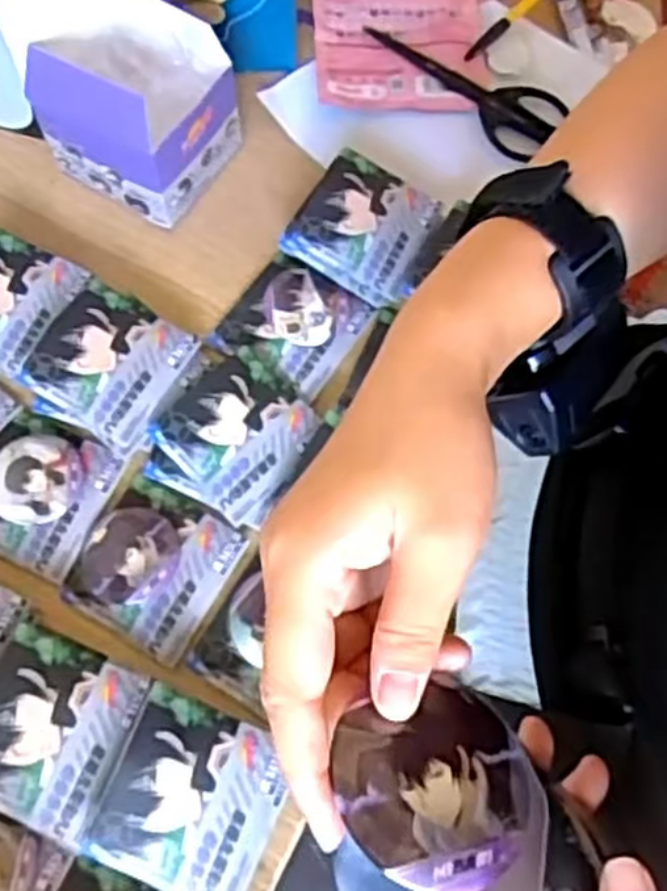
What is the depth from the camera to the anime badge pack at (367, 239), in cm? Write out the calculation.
Edge pixels: (308, 195), (431, 270)
True size across the view ≈ 9.8 cm
Size in the image = √((431 - 308)² + (270 - 195)²) = 144 px
Focal length ≈ 900 px
Distance = focal length · true size / size in the image = 900 · 9.8 / 144 = 61.2 cm
